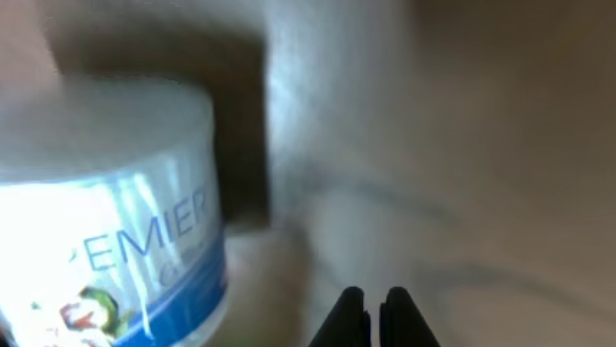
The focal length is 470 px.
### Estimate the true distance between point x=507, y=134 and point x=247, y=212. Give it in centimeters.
~12.0 cm.

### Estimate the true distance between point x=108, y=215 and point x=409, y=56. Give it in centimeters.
~11.7 cm.

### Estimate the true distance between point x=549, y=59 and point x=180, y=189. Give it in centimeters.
~14.4 cm.

